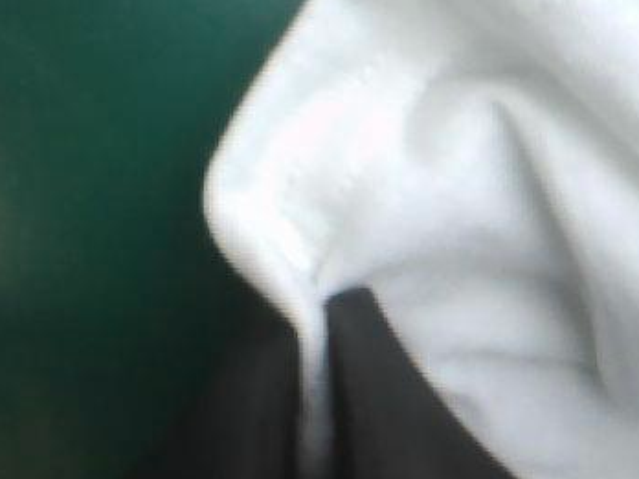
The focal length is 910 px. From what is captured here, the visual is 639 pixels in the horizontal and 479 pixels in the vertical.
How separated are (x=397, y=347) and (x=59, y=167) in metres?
0.053

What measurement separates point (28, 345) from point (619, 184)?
0.269 ft

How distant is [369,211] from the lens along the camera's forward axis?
0.378 feet

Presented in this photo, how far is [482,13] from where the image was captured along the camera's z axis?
4.47 inches

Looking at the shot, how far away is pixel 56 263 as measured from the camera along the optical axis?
0.412ft

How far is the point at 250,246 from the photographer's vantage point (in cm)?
11.1

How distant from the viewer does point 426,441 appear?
0.084 meters

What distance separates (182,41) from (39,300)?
4.1 cm

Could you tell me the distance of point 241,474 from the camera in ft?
0.258

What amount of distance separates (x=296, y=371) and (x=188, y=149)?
38 millimetres

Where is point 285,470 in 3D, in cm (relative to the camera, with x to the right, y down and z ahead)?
(-0.3, 2.1, 8.8)

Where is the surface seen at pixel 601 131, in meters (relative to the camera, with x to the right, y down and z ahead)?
(0.036, -0.014, 0.116)

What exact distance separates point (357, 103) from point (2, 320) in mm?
57

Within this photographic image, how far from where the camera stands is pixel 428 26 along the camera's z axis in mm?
116

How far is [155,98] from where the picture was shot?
0.398ft

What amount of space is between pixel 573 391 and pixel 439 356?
1.9 centimetres

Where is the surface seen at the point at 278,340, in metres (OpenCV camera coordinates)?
(-0.005, 0.011, 0.102)

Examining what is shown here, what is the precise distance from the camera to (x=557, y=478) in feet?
0.419
